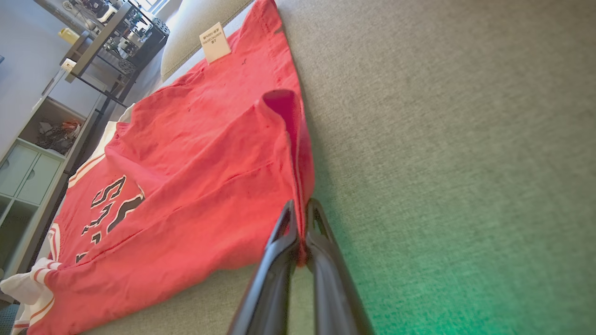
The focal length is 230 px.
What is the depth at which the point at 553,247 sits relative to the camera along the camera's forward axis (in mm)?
71

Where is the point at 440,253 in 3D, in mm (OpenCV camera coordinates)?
(54, 33, 86)

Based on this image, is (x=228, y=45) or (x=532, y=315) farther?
(x=228, y=45)

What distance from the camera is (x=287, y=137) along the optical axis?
0.12 m

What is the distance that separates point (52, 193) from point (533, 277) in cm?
249.7

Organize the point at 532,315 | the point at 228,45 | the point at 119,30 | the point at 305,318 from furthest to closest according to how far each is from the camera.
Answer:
the point at 119,30, the point at 228,45, the point at 305,318, the point at 532,315

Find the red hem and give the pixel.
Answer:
(298, 186)

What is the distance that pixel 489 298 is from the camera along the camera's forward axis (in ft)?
0.25

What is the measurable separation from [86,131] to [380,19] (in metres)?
2.71

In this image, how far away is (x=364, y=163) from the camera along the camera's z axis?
0.11 m

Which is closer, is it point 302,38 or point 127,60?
point 302,38

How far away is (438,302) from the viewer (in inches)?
3.22

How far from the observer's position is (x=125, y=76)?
86.51 inches

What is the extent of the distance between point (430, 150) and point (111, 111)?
2897 mm

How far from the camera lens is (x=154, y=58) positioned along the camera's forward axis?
2178mm

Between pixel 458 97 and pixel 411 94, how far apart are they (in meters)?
0.02

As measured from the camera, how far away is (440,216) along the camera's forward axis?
0.292ft

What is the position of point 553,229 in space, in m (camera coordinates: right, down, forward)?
(0.084, 0.021, 0.072)
